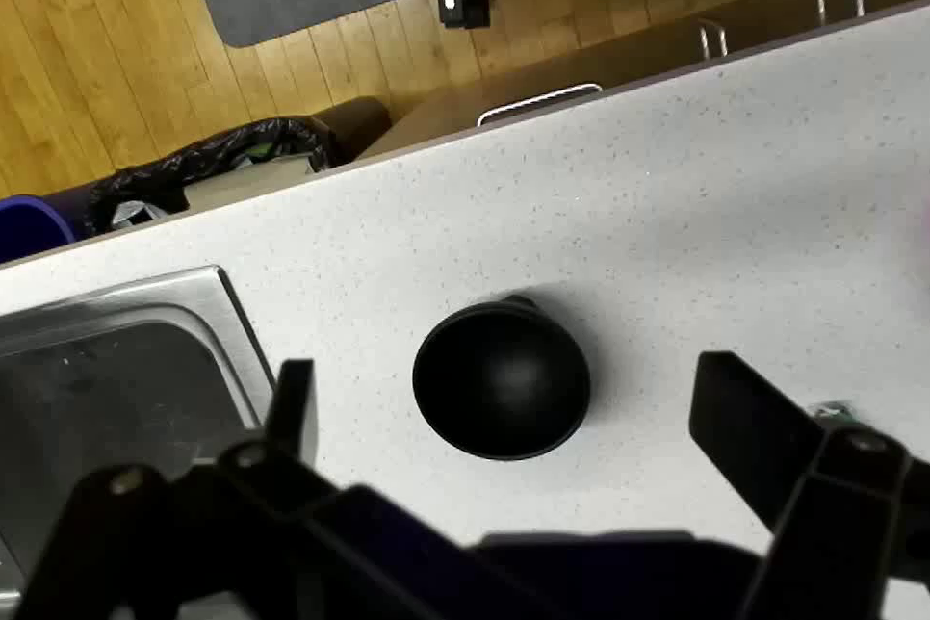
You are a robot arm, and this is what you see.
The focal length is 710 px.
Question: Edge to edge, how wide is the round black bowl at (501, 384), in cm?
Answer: 12.1

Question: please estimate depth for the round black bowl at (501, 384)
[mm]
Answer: 542

